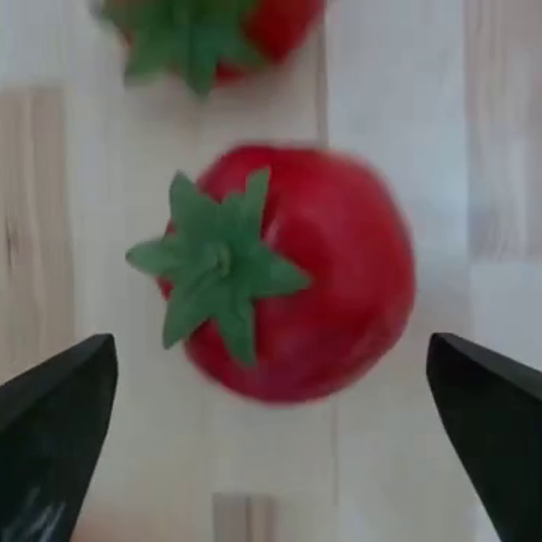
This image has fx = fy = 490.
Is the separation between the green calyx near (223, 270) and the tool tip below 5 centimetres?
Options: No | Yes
Yes
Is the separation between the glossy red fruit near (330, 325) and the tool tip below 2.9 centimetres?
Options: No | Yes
Yes
